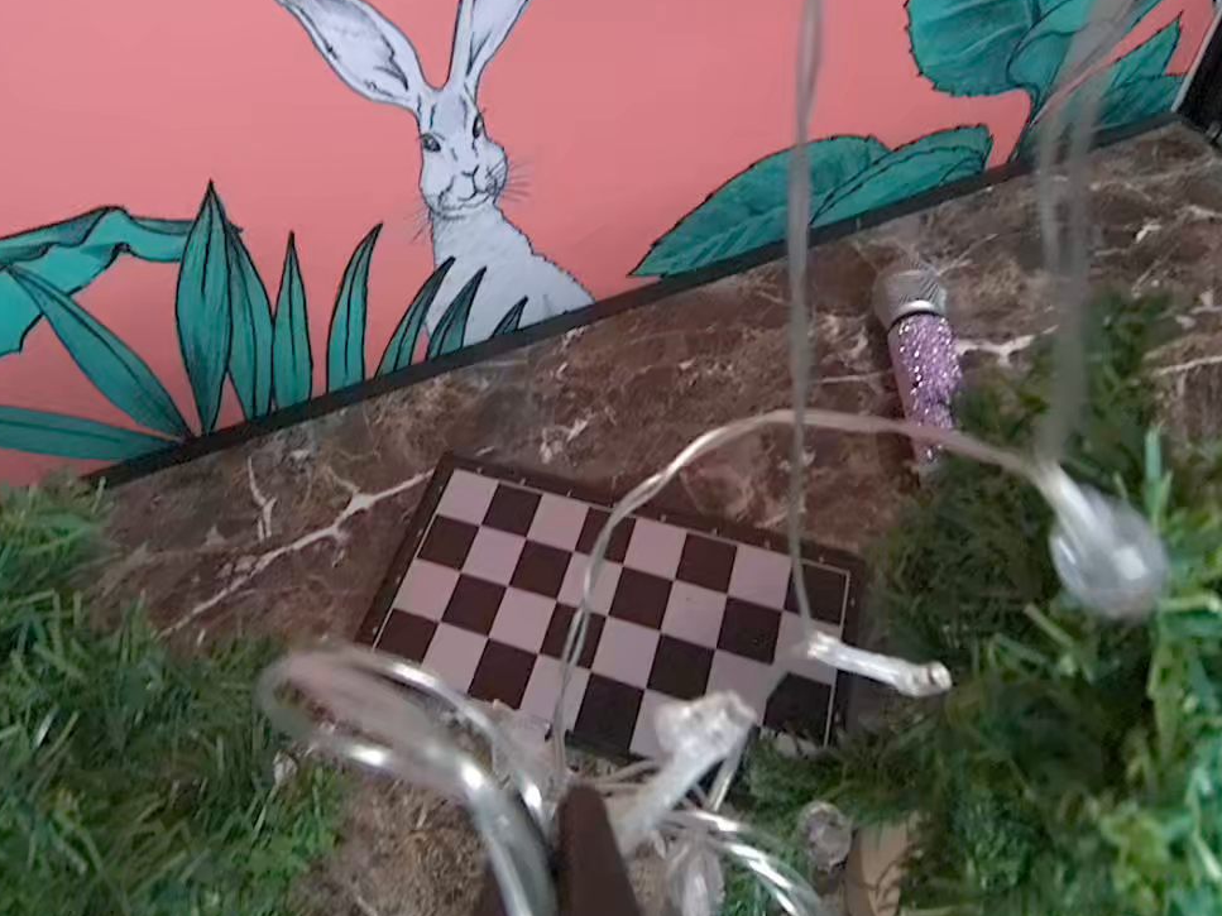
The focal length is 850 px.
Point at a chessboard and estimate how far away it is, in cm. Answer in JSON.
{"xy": [696, 614], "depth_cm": 49.1}
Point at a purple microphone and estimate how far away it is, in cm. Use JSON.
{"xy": [907, 303], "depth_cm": 60.0}
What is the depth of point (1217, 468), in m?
0.16
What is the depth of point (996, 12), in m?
0.66
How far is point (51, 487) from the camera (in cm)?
28.5
